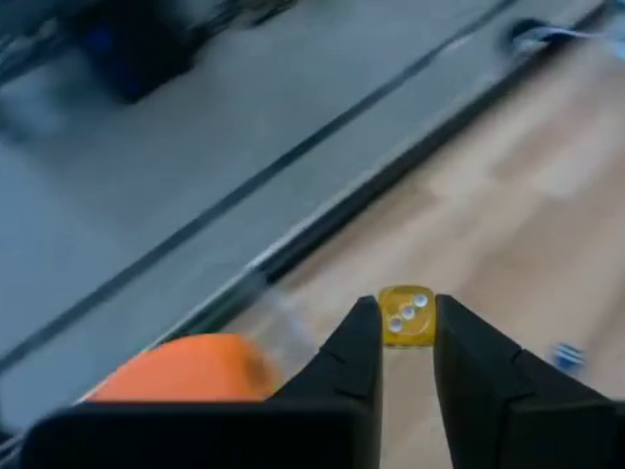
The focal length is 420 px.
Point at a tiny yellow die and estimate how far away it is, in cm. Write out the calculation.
Pixel: (406, 300)
Edge pixels: (407, 285), (407, 345)
Size in the image = 345 − 285 = 60 px
Physical size ≈ 1.5 cm
Distance from the camera = focal length × physical size ÷ size in the image = 420 × 1.5 ÷ 60 = 10.5 cm
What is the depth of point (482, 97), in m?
0.490
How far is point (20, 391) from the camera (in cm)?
139.0
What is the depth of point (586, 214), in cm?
38.4
